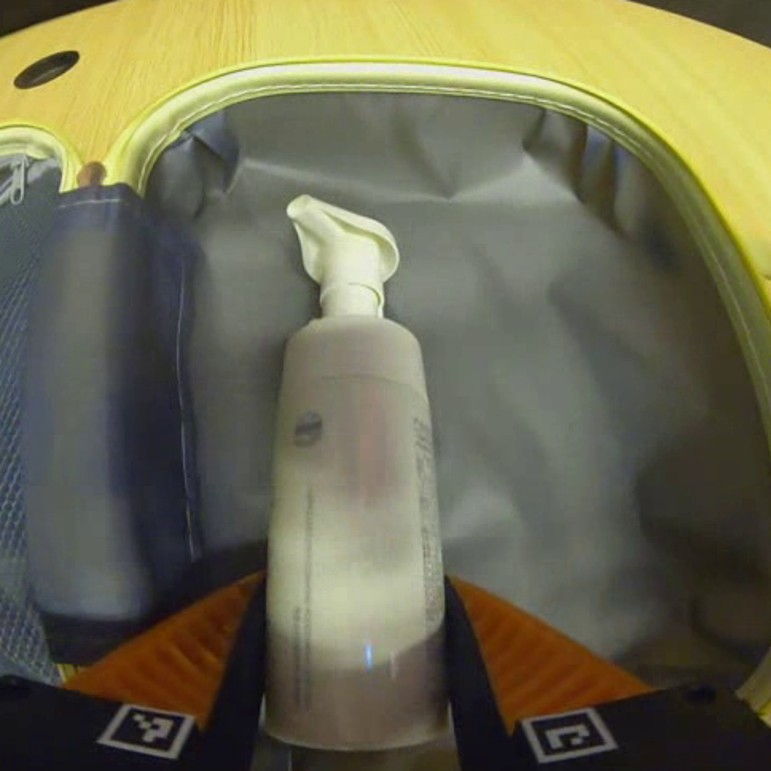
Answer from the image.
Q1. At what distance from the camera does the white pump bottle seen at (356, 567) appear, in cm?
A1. 11.5cm from the camera.

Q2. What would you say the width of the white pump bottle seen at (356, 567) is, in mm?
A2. Probably around 44mm.

